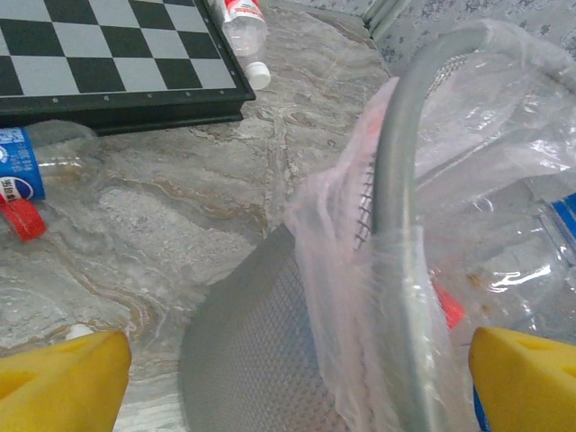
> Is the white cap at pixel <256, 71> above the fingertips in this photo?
Yes.
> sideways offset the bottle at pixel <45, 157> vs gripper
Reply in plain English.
To line the gripper up with the bottle at pixel <45, 157>, it needs to move 19.0 centimeters to the left.
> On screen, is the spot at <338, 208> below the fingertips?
No.
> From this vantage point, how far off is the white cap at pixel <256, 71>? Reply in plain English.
In this image, the depth of the white cap at pixel <256, 71> is roughly 42.3 centimeters.
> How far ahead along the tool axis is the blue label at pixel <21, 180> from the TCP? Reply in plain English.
The axial distance from the jaws to the blue label at pixel <21, 180> is 16.4 centimeters.
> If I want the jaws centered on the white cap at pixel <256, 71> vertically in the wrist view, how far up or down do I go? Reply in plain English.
The up/down move of the end effector in its own frame that lines it up with the white cap at pixel <256, 71> is 4.7 centimeters up.
